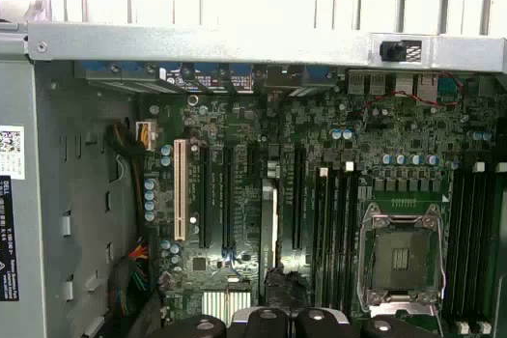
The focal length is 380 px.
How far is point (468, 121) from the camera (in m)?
0.220
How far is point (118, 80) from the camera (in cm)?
15.9
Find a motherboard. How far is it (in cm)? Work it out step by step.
Pixel: (339, 191)
Edges: (144, 182), (494, 213)
Size in the image = √((494 − 144)² + (213 − 182)²) = 351 px
True size ≈ 20.5 cm
Distance from the camera = focal length × true size / size in the image = 380 × 20.5 / 351 = 22.2 cm
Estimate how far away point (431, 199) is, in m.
0.223
